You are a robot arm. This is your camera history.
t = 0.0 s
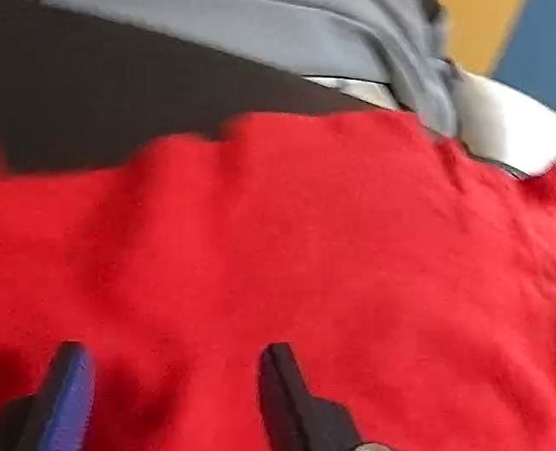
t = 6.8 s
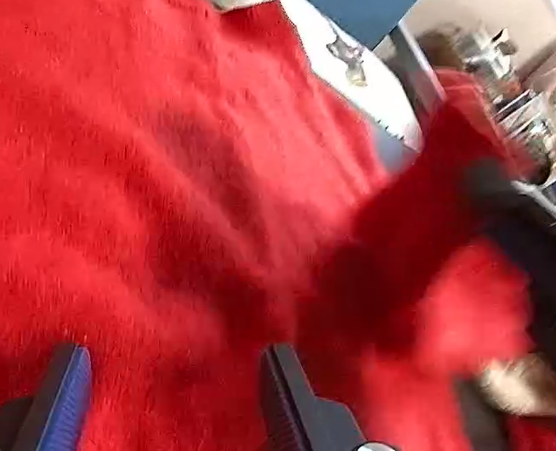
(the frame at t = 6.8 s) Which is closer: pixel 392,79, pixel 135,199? Pixel 135,199 is in front.
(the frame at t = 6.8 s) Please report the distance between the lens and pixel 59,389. Maybe 3.7 inches.
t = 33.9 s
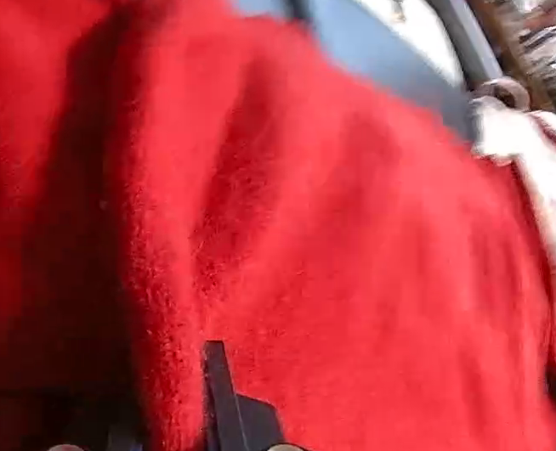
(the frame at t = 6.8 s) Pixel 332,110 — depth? I'd estimate 15.7 inches.
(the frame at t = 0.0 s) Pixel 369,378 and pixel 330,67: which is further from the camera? The farther one is pixel 330,67.
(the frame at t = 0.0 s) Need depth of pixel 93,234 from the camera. I'd say 7.9 inches.
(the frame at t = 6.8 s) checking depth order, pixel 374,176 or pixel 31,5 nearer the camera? It's pixel 31,5.
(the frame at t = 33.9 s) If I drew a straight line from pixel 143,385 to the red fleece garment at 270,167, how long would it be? Just about 3.6 inches.
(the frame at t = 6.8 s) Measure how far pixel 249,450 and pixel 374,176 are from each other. I'd say 10.3 inches.
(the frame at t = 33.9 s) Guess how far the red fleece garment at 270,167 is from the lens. I'd say 6.4 inches.
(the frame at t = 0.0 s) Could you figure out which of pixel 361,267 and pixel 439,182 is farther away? The farther one is pixel 439,182.
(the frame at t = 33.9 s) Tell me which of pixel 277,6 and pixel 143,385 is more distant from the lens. Pixel 277,6 is more distant.
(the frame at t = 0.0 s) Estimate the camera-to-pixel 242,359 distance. 7.6 inches.
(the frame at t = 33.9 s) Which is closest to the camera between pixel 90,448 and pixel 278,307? Going with pixel 90,448.
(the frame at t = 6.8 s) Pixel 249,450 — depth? The depth is 6.8 inches.
